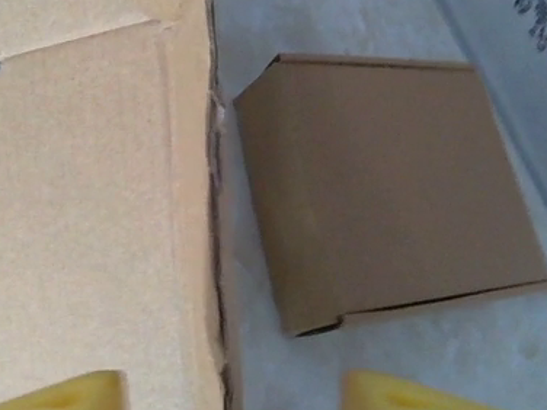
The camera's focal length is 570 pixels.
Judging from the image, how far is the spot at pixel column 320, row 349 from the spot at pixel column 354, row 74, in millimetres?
around 161 millimetres
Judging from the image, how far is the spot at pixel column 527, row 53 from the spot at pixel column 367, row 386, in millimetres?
around 446 millimetres
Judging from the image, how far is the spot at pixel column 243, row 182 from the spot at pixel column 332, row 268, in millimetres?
around 85 millimetres
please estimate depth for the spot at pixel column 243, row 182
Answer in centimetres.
around 34.4 centimetres
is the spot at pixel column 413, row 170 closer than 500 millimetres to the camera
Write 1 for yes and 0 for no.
1
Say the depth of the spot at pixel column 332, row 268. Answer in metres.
around 0.290 metres
